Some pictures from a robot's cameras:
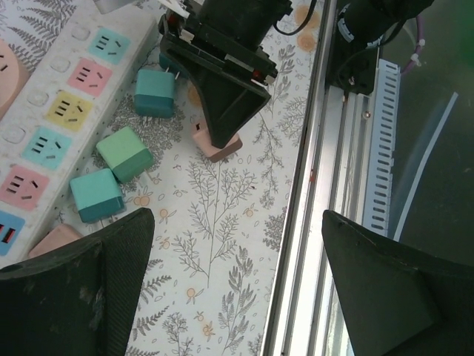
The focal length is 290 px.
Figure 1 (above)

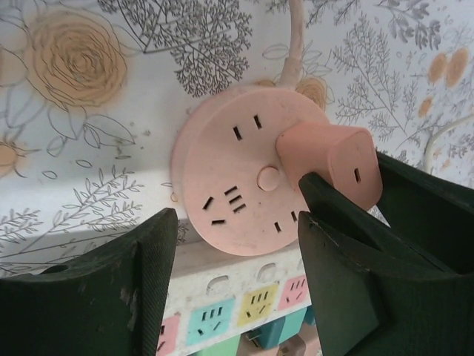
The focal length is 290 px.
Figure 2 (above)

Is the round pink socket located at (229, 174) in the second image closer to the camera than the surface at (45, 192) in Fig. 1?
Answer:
Yes
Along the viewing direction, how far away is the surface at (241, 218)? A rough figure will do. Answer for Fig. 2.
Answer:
0.17 m
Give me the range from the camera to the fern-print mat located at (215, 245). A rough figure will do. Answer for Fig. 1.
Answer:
0.32 m
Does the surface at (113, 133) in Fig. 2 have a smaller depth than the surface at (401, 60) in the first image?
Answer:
Yes
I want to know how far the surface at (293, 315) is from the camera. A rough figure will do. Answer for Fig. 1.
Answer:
0.33 m
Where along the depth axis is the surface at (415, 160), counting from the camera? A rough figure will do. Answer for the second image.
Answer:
0.34 m
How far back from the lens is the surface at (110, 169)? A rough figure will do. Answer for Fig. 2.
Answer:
0.15 m
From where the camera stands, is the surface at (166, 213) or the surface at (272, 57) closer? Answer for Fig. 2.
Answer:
The surface at (166, 213)
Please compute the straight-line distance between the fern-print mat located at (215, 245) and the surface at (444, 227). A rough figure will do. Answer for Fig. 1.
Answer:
0.32 m
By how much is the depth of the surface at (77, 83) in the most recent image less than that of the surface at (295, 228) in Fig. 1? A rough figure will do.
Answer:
0.22 m
